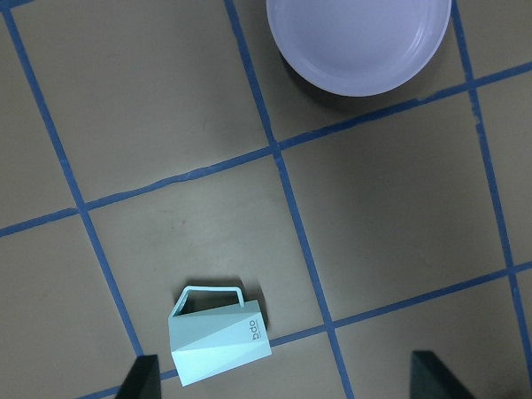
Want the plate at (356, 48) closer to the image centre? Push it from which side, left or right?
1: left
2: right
2: right

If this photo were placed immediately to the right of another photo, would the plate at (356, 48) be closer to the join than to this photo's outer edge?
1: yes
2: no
2: no

